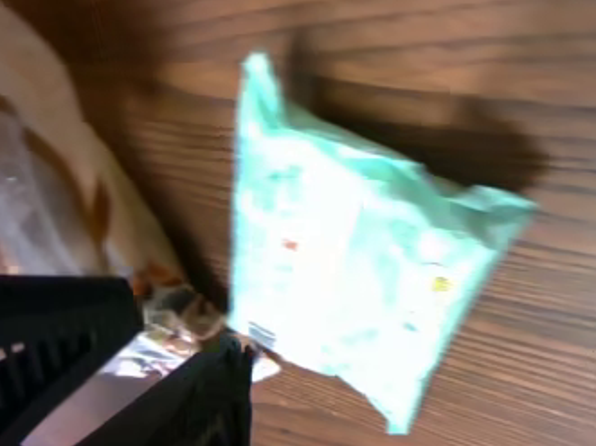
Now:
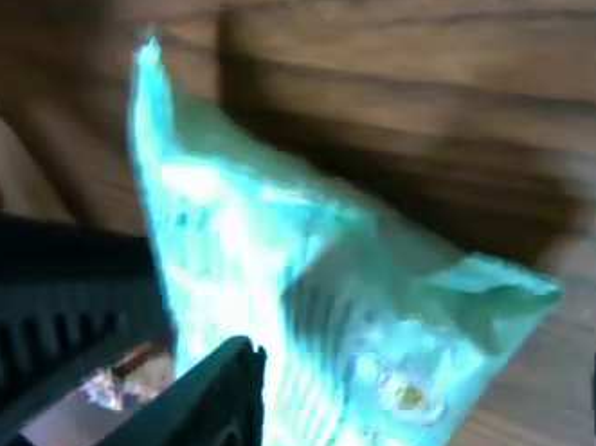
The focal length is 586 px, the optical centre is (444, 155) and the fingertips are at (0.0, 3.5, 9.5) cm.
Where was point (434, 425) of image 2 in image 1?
[454, 304]
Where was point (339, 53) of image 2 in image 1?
[380, 74]
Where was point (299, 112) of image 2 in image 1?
[352, 111]
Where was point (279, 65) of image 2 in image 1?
[337, 82]
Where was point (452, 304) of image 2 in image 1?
[465, 218]
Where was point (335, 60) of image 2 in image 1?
[378, 79]
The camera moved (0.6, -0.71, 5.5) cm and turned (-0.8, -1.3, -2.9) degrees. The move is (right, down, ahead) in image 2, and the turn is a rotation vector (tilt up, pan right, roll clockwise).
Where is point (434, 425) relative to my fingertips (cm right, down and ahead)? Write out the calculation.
In image 1: (454, 304)
Lens distortion: small
Corrected for the turn = (454, 304) rotated by (0.8, 1.3, 2.9) degrees = (460, 296)
Shift in y = 296 - 425 = -129 px
Pixels from centre = 296 - 155 = 141 px
Depth = (focal length · move down - pixels from centre · move ahead) / shift = (586 · (-0.71) - 141 · 5.5) / (-129) = (-416.06 - 775.5) / (-129) = -1191.56 / (-129) = 9.2 cm
Right of the camera = (x - centre x) · depth / focal length = (434 - 444) · 9.2 / 586 = -0.2 cm
Down from the camera = (y - centre y) · depth / focal length = (425 - 155) · 9.2 / 586 = 4.2 cm
From the fingertips = (right, down, depth) - fingertips = (-0.2, 4.2, 9.2) - (0.0, 3.5, 9.5) = (-0.2, 0.7, -0.3) cm
Between the fingers? yes
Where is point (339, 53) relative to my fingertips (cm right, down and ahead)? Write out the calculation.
In image 1: (380, 74)
Lens distortion: small
Corrected for the turn = (380, 74) rotated by (0.8, 1.3, 2.9) degrees = (398, 63)
Shift in x = 398 - 339 = 59 px
Pixels from centre = 398 - 444 = -46 px
Depth = (focal length · move right - pixels from centre · move ahead) / shift = (586 · 0.6 - (-46) · 5.5) / 59 = (351.6 - (-253)) / 59 = 604.6 / 59 = 10.2 cm
Right of the camera = (x - centre x) · depth / focal length = (339 - 444) · 10.2 / 586 = -1.8 cm
Down from the camera = (y - centre y) · depth / focal length = (53 - 155) · 10.2 / 586 = -1.8 cm
From the fingertips = (right, down, depth) - fingertips = (-1.8, -1.8, 10.2) - (0.0, 3.5, 9.5) = (-1.8, -5.3, 0.7) cm
Between the fingers? no
